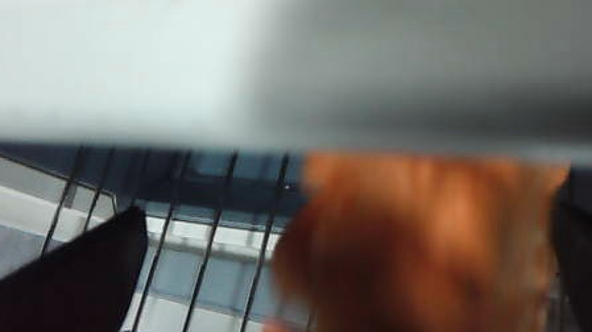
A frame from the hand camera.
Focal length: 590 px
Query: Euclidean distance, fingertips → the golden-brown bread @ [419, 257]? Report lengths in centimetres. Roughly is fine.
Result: 2 centimeters
